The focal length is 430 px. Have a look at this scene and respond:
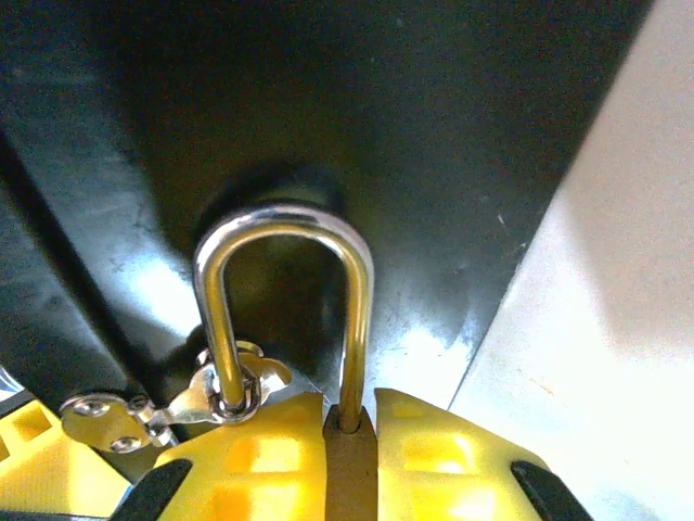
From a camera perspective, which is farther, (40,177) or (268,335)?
(268,335)

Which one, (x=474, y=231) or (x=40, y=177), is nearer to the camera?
(x=40, y=177)

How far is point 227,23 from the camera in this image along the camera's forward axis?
0.04 metres

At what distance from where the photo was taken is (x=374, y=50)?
0.05 metres

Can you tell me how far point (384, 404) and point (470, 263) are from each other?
0.03 m

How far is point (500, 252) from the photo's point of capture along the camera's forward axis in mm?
78

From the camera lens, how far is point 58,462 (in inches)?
5.02

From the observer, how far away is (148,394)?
0.299ft

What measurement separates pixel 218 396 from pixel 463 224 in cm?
5.4

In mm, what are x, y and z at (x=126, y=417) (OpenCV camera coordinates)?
(-47, 34, 91)

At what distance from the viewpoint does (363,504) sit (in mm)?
71

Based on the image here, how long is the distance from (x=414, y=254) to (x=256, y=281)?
0.03 m

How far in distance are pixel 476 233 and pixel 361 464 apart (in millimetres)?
45

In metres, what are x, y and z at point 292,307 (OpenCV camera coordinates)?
(-0.010, 0.009, 0.079)

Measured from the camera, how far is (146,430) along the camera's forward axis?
9.6 centimetres

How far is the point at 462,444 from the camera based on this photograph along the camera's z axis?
7.2cm

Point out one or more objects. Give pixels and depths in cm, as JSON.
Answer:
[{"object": "hasp", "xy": [222, 396], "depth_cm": 7.7}, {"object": "padlock", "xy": [284, 225], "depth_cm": 5.8}]
